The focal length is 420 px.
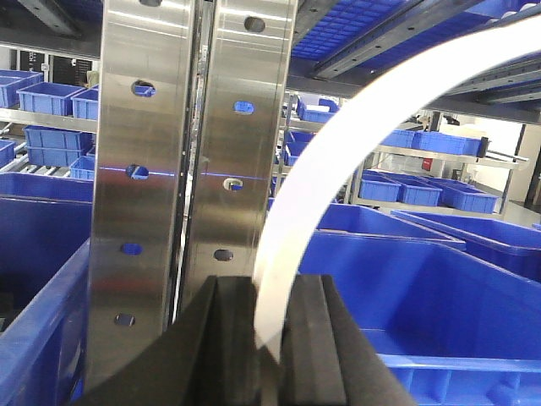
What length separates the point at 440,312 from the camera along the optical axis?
0.670 metres

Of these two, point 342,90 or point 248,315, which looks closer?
point 248,315

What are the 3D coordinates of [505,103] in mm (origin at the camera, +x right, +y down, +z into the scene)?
(597, -197, 1032)

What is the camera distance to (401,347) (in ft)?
2.158

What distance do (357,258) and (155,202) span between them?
1.740ft

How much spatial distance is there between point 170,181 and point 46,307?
102 millimetres

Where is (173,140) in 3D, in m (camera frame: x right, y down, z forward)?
(-0.049, -0.024, 0.234)

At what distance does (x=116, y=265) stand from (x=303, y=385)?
0.653 ft

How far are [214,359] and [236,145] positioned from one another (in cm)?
16.7

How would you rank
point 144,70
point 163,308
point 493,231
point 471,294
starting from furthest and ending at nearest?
point 493,231
point 471,294
point 163,308
point 144,70

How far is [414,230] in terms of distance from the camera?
91.2cm

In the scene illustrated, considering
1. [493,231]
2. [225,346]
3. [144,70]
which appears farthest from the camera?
[493,231]

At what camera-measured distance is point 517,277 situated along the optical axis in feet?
1.757

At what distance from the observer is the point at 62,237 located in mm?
583

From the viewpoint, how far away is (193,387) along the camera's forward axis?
7.3cm

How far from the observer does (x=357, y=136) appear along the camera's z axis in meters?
0.091

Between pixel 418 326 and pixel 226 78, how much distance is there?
2.079 feet

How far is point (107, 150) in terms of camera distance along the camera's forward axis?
23.0cm

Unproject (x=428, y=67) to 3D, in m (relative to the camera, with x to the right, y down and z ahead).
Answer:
(0.036, -0.025, 0.089)

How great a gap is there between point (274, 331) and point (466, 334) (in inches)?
24.48

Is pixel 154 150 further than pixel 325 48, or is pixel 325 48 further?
pixel 325 48

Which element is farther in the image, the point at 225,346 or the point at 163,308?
the point at 163,308

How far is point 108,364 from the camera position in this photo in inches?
10.41
